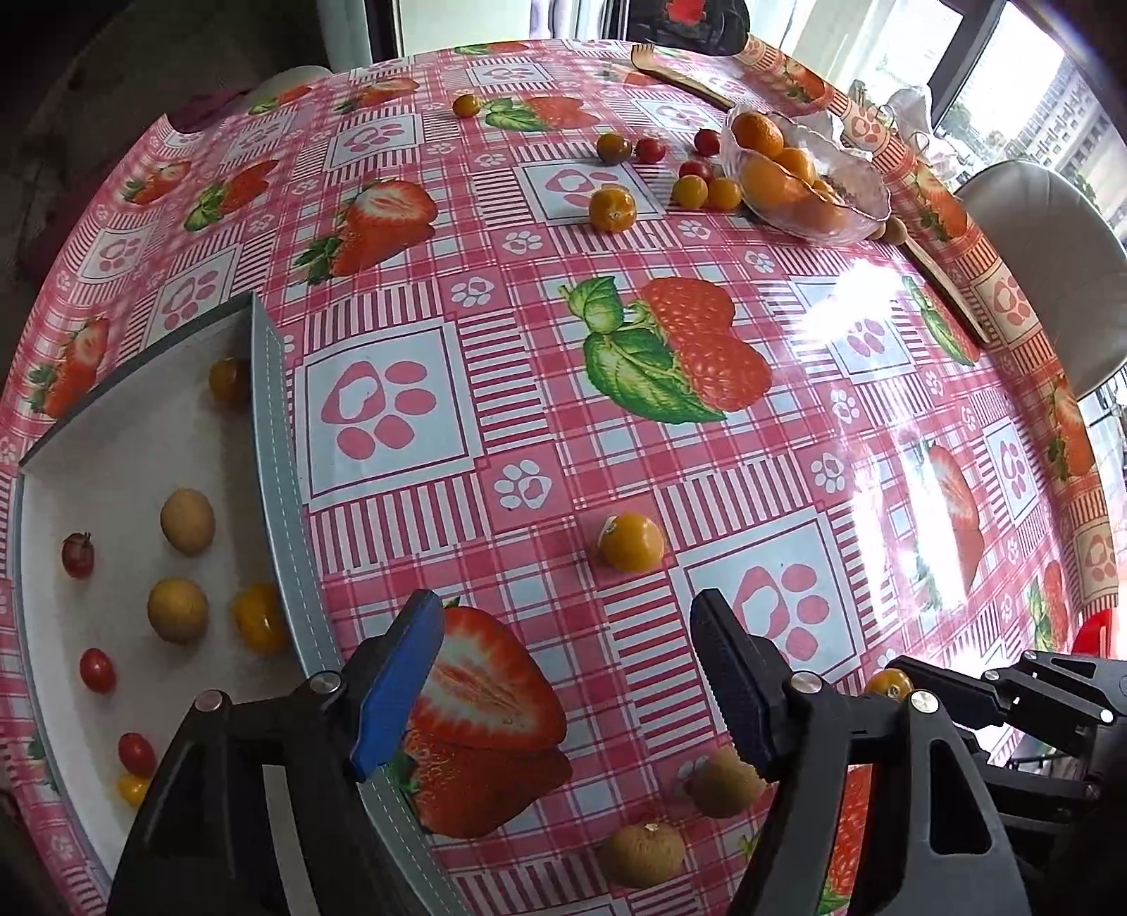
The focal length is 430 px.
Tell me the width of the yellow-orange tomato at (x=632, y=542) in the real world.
Around 2.2 cm.
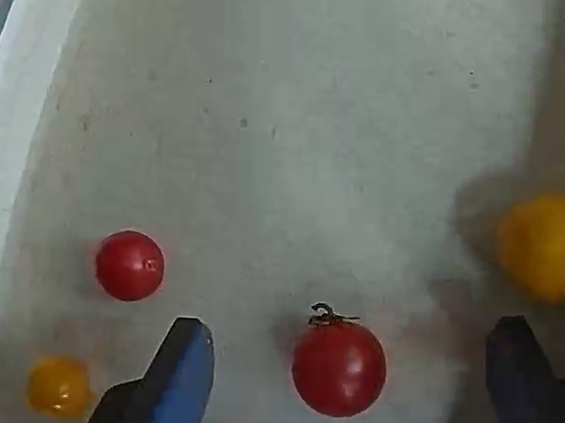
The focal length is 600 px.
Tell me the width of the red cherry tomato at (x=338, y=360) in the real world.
Around 2.1 cm.
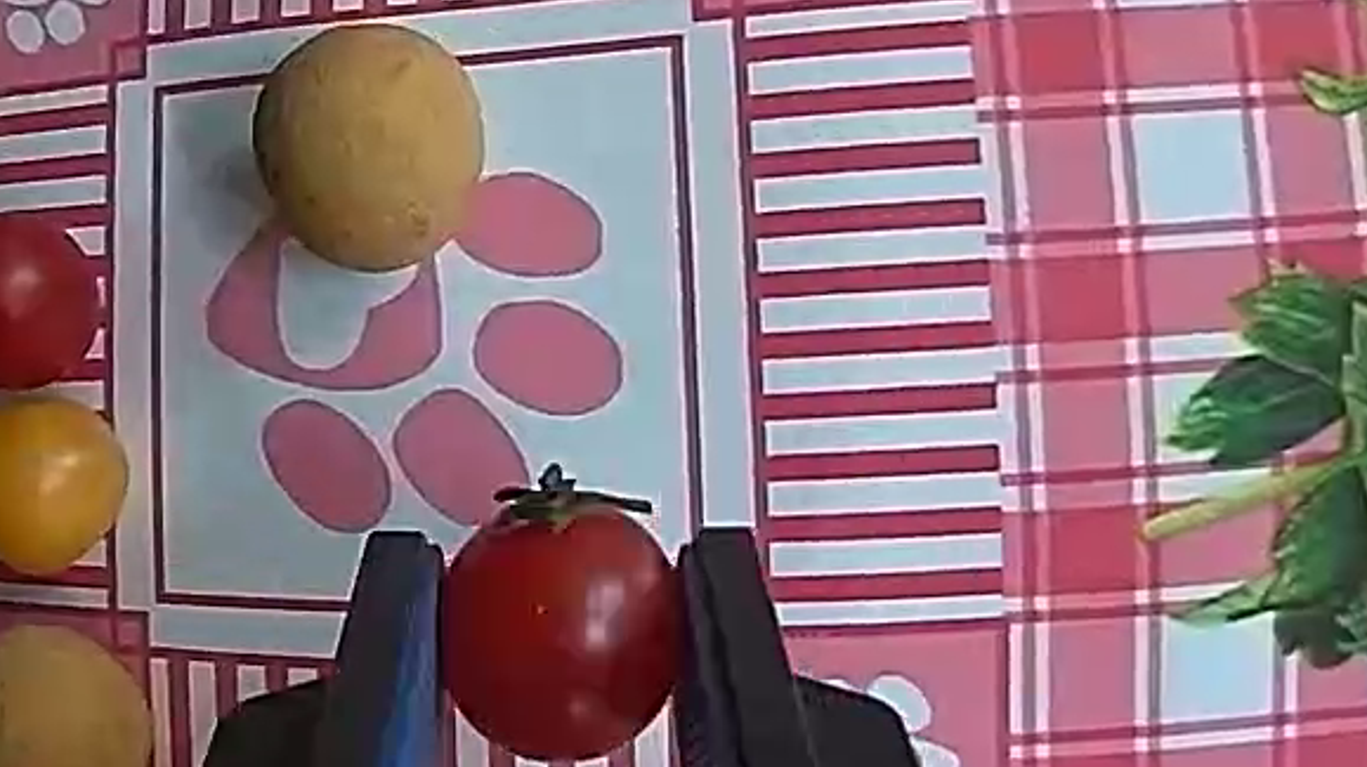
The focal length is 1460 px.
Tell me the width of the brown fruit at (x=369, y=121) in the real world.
Around 2.4 cm.
